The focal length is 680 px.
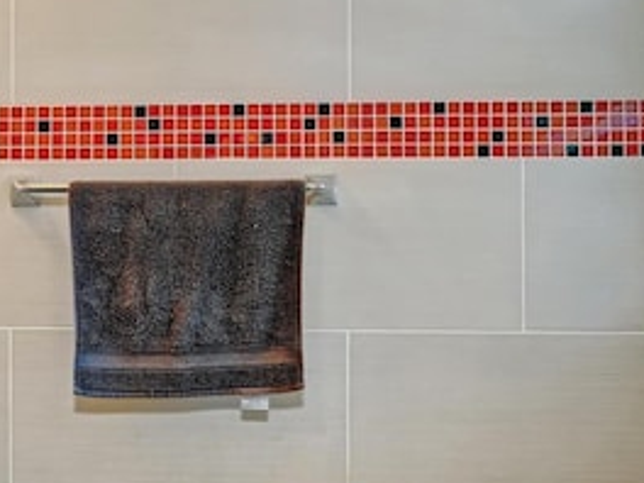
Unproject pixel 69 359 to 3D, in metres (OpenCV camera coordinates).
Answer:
(-0.46, 0.21, 1.18)

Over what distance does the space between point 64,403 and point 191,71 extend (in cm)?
64

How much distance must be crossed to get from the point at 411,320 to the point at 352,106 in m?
0.40

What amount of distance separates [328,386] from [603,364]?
484mm

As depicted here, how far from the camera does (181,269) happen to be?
1.15 m

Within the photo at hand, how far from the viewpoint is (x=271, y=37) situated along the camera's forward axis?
1.24 meters

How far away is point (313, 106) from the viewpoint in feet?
4.08

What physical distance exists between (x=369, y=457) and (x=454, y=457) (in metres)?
0.15

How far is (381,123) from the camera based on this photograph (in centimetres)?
125

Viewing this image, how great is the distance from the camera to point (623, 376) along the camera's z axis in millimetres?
1303

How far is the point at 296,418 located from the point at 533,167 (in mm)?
611

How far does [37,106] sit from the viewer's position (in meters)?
1.19

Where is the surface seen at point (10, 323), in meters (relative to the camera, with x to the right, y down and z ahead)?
(-0.57, 0.15, 1.17)

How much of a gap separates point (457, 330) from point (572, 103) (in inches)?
17.6

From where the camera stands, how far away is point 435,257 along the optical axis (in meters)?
1.26

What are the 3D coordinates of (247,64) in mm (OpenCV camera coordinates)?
(-142, -318, 1234)

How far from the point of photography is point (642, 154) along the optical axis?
4.32 ft

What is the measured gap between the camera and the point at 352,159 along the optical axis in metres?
1.25
